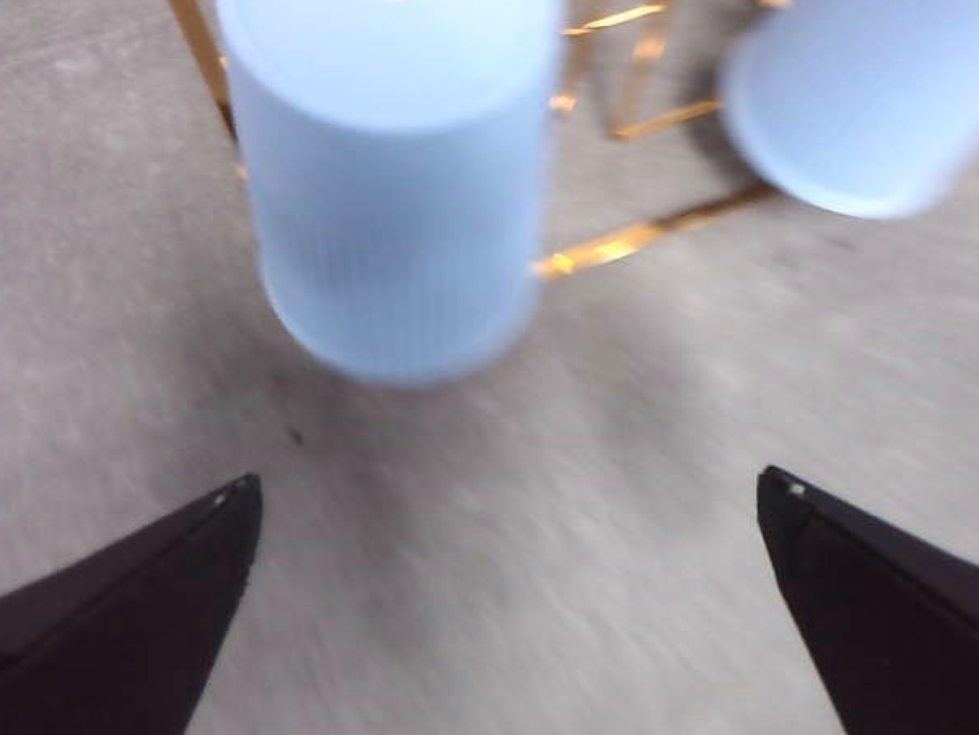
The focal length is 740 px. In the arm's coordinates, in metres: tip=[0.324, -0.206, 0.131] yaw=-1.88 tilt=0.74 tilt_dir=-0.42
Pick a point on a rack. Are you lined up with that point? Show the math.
Rack: pixel (613, 247)
Going straight down, the gripper lands at: (476, 561)
Offset right in the picture ≈ 0.051 m
Offset up in the picture ≈ 0.116 m
Picture right, in the arm's axes = (cos(yaw), sin(yaw)) = (cos(-1.88), sin(-1.88)) = (-0.304, -0.953)
Picture up, in the arm's axes = (-sin(yaw), cos(yaw)) = (0.953, -0.304)
Move = offset right × picture right + offset up × picture up = 0.051 × (-0.304, -0.953) + 0.116 × (0.953, -0.304) = (0.095, -0.084) m
Target = tip + move = (0.324, -0.206) + (0.095, -0.084) = (0.419, -0.290) m
Distance to move = √(0.095² + (-0.084)²) = 0.127 m
Lined up (within 0.02 m)? 0.127 ≥ 0.02, so no
